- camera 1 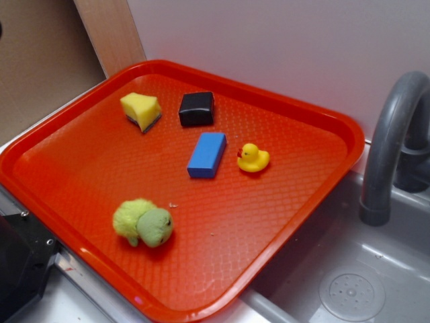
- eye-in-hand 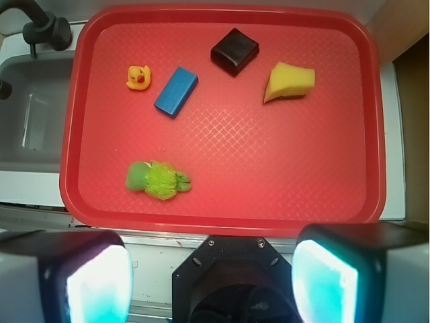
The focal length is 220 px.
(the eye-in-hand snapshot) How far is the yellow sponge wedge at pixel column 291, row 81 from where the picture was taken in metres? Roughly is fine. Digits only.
0.30

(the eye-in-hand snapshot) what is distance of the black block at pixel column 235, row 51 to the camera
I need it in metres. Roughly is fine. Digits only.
0.32

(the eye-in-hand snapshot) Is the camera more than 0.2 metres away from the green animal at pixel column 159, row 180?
Yes

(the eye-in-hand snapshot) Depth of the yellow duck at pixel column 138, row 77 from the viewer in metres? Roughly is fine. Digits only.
0.32

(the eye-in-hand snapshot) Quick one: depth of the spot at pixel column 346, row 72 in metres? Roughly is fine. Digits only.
0.33

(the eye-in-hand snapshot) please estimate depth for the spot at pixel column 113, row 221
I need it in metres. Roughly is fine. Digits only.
0.30

